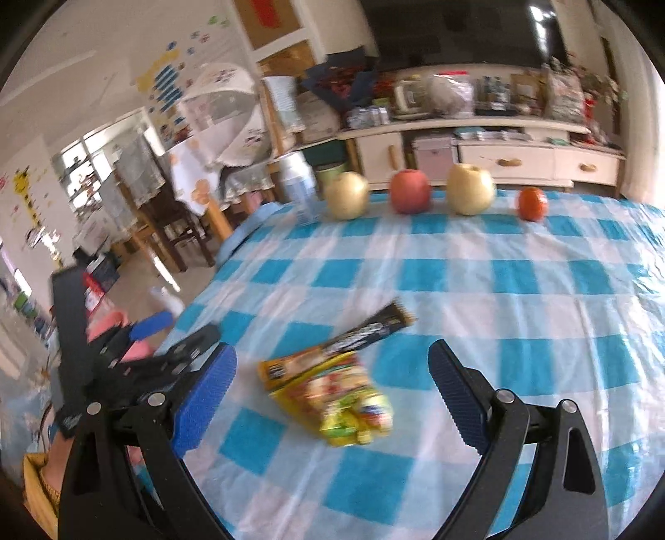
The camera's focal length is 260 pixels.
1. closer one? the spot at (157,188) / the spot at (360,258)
The spot at (360,258) is closest.
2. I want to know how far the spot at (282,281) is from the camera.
Its depth is about 355 mm.
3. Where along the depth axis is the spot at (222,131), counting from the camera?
1182 mm.
